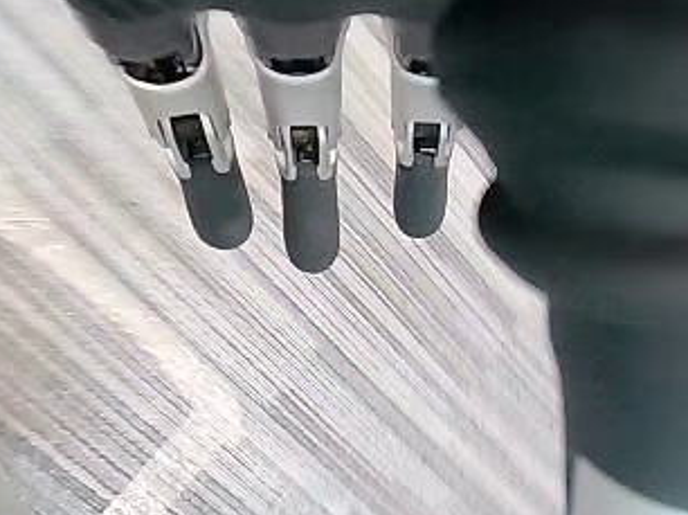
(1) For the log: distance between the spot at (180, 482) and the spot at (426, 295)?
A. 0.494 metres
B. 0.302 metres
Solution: B
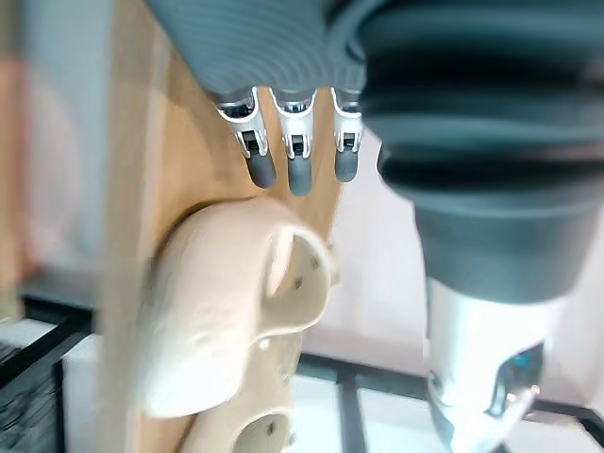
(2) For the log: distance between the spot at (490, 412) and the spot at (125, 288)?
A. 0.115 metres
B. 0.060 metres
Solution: A
